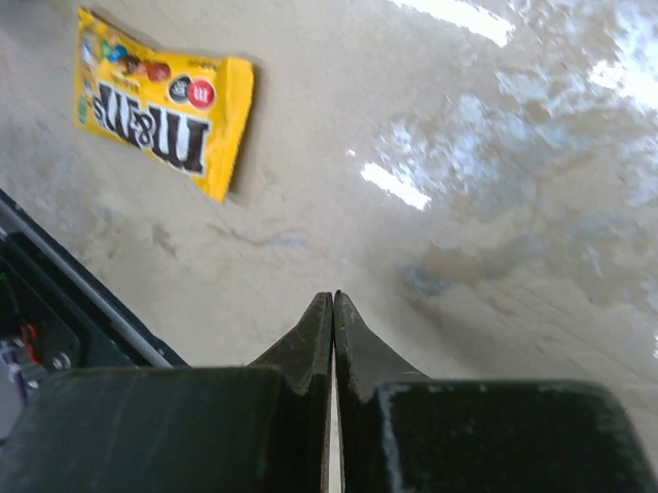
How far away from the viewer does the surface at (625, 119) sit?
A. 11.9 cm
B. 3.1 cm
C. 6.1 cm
A
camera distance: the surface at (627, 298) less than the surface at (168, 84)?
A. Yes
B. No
A
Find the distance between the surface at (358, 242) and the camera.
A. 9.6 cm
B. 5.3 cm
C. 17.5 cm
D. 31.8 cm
C
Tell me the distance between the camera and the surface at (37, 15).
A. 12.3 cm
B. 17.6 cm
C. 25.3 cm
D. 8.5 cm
C
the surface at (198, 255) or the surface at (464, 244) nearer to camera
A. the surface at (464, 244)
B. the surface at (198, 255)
A
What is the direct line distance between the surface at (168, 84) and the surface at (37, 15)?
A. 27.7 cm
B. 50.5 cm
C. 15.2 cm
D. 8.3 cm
C
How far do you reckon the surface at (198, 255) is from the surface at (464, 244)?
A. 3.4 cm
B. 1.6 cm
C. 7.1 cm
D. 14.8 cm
D
